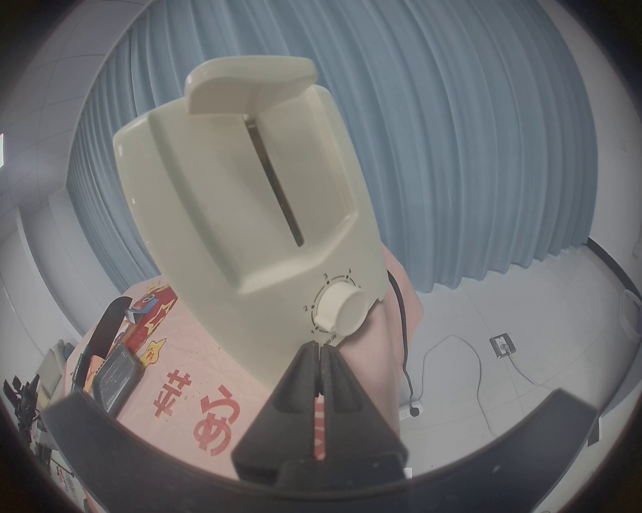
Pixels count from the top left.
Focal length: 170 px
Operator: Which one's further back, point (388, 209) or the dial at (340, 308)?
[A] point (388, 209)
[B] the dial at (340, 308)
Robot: [A]
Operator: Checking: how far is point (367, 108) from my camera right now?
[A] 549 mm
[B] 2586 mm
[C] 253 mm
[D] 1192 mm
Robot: [A]
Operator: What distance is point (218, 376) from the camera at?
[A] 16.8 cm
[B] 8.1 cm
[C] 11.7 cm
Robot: [C]
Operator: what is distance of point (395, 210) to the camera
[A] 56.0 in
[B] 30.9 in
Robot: [B]
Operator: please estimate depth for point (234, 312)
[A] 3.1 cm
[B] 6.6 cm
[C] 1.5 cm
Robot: [B]
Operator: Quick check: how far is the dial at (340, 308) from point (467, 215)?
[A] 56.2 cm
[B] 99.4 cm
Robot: [B]
